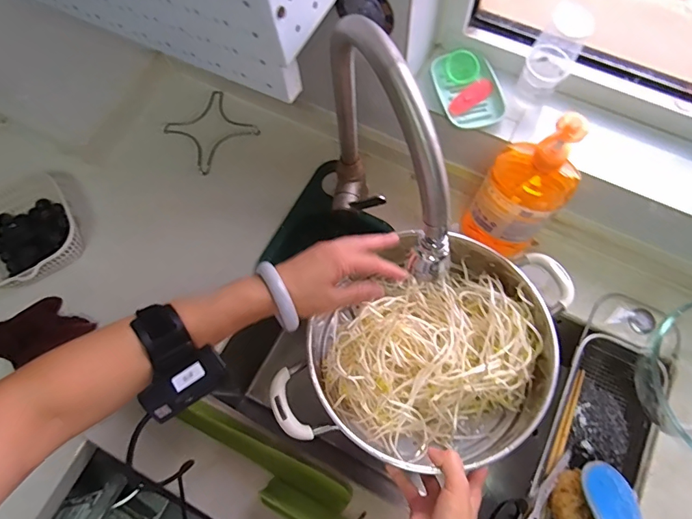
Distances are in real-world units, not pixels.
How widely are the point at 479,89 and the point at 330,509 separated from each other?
59.1 centimetres

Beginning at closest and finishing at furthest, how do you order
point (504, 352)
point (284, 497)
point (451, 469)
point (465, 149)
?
point (451, 469) → point (504, 352) → point (284, 497) → point (465, 149)

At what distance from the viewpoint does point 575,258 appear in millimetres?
673

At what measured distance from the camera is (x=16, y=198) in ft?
2.27

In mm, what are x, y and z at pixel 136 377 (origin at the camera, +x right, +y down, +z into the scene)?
(-173, 98, 373)

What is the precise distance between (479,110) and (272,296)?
0.38 m

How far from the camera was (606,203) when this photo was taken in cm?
73.0

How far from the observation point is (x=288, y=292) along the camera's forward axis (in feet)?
1.42

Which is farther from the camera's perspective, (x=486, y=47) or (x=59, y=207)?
(x=59, y=207)

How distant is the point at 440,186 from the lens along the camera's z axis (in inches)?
13.87

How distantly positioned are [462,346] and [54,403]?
0.41 m

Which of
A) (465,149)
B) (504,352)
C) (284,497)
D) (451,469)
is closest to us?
(451,469)

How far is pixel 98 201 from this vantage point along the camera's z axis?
75.1 centimetres

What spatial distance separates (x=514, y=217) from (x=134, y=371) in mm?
460

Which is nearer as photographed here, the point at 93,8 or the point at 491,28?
the point at 93,8

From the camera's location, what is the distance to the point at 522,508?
0.54 metres

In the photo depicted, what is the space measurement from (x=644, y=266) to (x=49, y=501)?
0.88 meters

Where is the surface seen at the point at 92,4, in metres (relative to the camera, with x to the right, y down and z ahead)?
(-0.251, -0.253, 0.451)

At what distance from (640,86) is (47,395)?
2.322 ft

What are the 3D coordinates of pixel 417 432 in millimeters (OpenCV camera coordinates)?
(89, 213, 546)

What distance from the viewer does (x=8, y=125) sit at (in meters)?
0.79

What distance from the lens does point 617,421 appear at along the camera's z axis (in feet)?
1.95

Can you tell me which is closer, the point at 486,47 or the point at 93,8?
the point at 93,8
